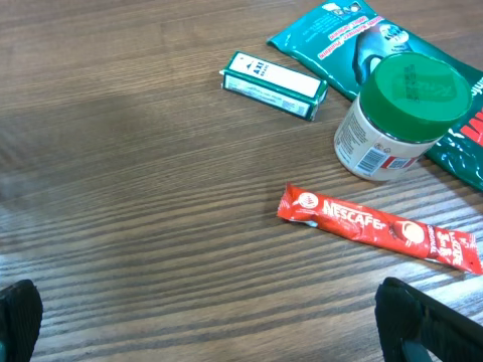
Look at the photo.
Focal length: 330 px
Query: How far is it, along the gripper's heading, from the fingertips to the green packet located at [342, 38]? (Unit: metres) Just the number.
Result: 0.308
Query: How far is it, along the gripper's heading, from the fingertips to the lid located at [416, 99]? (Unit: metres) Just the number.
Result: 0.147
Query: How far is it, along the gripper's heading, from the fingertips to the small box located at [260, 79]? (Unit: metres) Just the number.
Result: 0.241
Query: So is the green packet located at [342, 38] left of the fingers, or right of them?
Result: right
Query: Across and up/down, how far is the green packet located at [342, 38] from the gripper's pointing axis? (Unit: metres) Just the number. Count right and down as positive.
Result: 0.140, -0.057
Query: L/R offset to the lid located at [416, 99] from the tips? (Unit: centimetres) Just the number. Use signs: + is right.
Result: 13.6
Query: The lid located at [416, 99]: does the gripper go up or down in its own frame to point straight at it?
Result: up
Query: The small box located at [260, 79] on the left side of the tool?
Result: Nope
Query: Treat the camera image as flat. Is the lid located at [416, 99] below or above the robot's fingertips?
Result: Above
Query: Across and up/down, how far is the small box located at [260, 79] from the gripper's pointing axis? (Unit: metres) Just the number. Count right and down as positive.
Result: 0.045, -0.024
